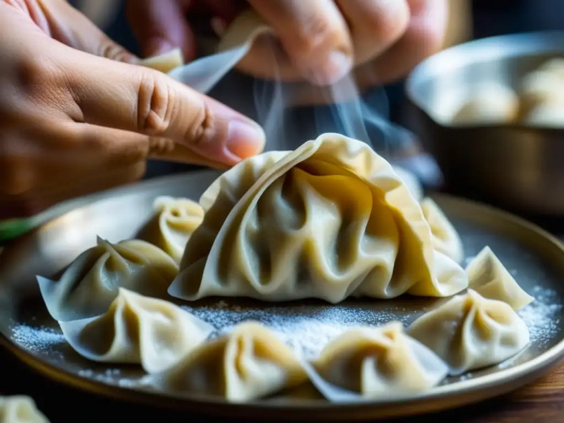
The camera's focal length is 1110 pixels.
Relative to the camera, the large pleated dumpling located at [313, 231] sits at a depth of 35.2 centimeters.
